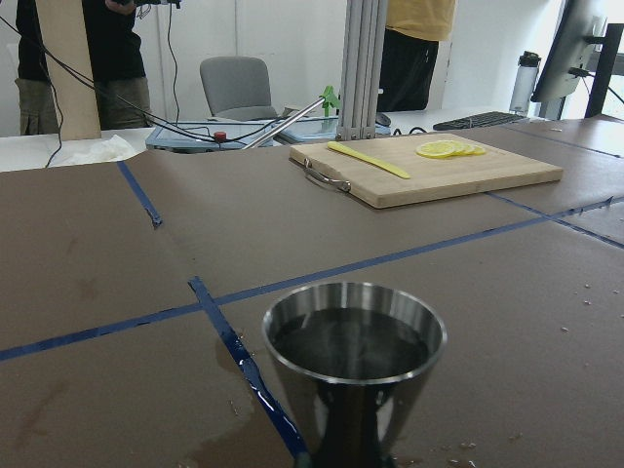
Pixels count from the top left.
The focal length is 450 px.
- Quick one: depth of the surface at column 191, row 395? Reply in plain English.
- The camera is 10.0 inches from the surface at column 191, row 395.
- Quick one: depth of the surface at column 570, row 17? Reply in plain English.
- The camera is 42.3 inches from the surface at column 570, row 17.
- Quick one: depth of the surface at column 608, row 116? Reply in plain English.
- The camera is 47.8 inches from the surface at column 608, row 116.
